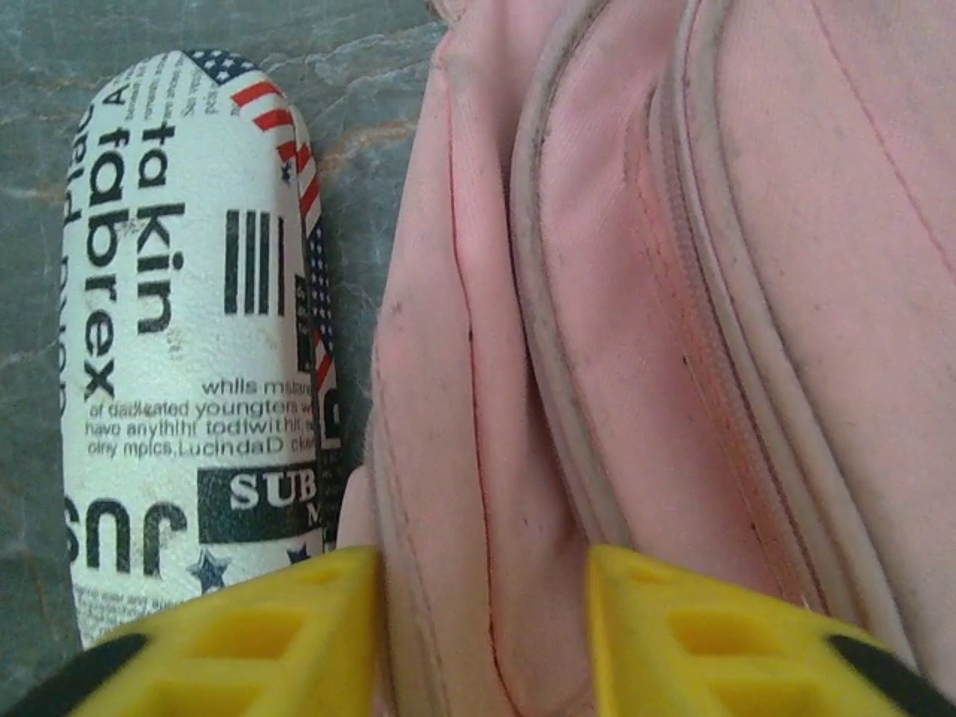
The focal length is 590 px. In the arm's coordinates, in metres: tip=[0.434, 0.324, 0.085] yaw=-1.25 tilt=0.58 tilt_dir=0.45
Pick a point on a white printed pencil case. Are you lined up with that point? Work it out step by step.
White printed pencil case: pixel (172, 344)
Spot straight below the gripper: (486, 573)
Gap right in the picture ≈ -0.070 m
Gap up in the picture ≈ 0.041 m
Picture right, in the arm's axes = (cos(yaw), sin(yaw)) = (cos(-1.25), sin(-1.25)) = (0.315, -0.949)
Picture up, in the arm's axes = (-sin(yaw), cos(yaw)) = (0.949, 0.315)
Move = gap right * picture right + gap up * picture up = -0.070 * (0.315, -0.949) + 0.041 * (0.949, 0.315) = (0.017, 0.079) m
Goal = tip + move = (0.434, 0.324) + (0.017, 0.079) = (0.451, 0.403) m
Length of the move = sqrt(0.017^2 + 0.079^2) = 0.081 m
Lined up (within 0.02 m)? 0.081 >= 0.02, so no
